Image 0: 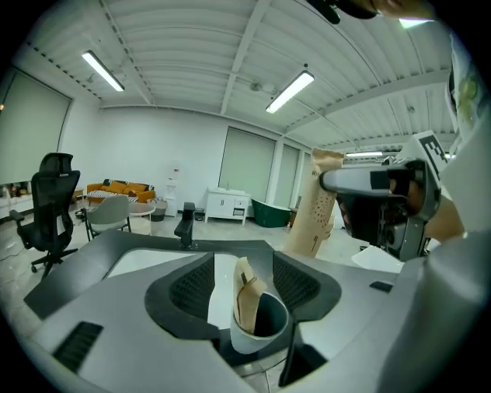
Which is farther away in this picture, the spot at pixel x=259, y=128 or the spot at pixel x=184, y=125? The spot at pixel x=259, y=128 is farther.
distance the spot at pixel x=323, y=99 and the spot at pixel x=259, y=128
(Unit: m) ~2.16 m
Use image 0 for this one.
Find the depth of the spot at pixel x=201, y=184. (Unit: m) Roughly 3.31 m.
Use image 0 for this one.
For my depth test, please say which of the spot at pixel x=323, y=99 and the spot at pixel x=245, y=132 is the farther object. The farther one is the spot at pixel x=245, y=132.
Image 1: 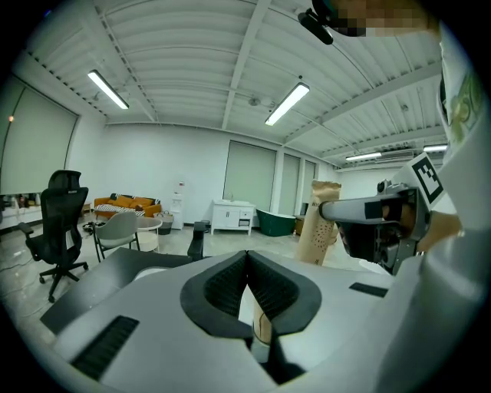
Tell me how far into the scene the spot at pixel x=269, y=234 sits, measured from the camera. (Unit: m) That's 3.33 m.
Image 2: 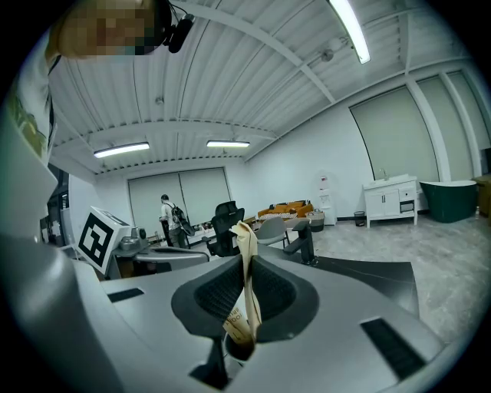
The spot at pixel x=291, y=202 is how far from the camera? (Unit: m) Maybe 3.82 m.
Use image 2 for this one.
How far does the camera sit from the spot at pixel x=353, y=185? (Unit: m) Depth: 2.30 m.
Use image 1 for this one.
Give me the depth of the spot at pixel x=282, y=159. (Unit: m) The spot at pixel x=282, y=159 sits about 4.07 m away.
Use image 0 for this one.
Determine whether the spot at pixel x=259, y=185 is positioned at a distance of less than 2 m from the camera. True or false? false
